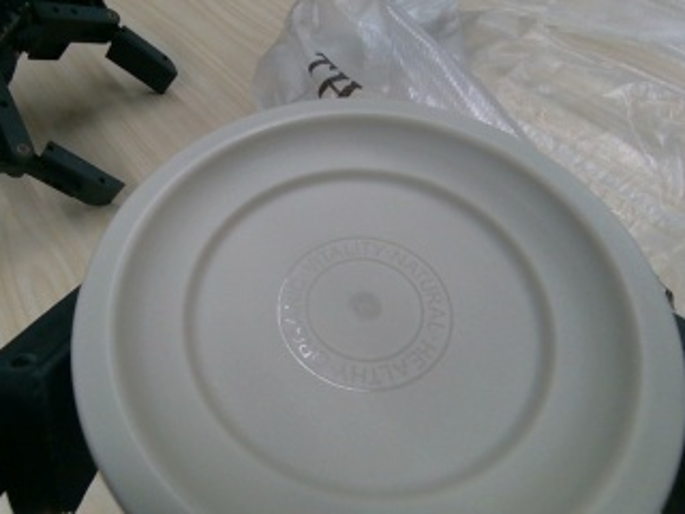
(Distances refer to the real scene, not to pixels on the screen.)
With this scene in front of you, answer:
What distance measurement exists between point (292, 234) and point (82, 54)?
0.33 m

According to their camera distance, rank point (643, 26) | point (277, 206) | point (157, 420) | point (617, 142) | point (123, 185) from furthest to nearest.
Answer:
point (643, 26), point (617, 142), point (123, 185), point (277, 206), point (157, 420)

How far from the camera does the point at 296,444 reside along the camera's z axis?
0.205 feet

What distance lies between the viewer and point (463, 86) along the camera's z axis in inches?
6.16

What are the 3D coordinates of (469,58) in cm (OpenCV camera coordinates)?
(8.2, -12.8, 30.8)

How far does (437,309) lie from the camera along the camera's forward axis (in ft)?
0.25

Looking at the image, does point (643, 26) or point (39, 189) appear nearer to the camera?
point (39, 189)

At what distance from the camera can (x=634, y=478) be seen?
59mm

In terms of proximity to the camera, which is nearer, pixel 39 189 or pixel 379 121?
pixel 379 121

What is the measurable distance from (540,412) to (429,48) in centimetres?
13.4

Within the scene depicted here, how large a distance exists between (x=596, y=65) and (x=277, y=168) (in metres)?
0.30

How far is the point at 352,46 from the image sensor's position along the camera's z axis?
19.9 cm

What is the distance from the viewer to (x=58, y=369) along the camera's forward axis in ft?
0.20

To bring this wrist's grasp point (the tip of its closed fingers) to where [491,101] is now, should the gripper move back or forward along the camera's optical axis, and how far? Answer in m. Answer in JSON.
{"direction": "forward", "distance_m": 0.042}

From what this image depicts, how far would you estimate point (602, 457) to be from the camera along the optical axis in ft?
0.20

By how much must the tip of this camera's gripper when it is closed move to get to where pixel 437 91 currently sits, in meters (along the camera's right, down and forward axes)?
(0.033, -0.062, 0.046)

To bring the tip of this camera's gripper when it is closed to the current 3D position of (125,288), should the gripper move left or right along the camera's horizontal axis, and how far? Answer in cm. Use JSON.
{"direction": "left", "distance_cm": 3.0}

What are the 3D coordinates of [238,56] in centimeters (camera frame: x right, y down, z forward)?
(-7.3, -14.0, 31.9)

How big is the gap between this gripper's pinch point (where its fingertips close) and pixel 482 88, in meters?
0.09

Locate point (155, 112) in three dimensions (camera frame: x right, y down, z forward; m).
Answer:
(-0.120, -0.092, 0.287)

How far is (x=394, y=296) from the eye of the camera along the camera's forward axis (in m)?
0.07

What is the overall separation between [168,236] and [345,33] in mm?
161

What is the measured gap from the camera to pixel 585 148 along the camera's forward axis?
10.64 inches

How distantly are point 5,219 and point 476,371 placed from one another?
0.27 metres

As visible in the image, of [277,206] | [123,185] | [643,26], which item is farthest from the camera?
[643,26]

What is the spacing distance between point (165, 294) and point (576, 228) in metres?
0.07

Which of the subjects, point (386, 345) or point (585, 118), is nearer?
point (386, 345)
